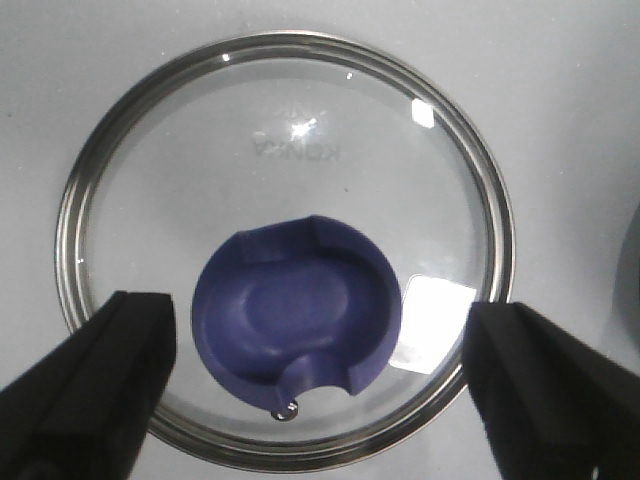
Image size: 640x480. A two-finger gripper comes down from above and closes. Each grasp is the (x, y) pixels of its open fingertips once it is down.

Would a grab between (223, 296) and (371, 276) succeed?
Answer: No

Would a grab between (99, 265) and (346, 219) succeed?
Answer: No

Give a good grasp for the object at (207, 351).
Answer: [[176, 297], [414, 274]]

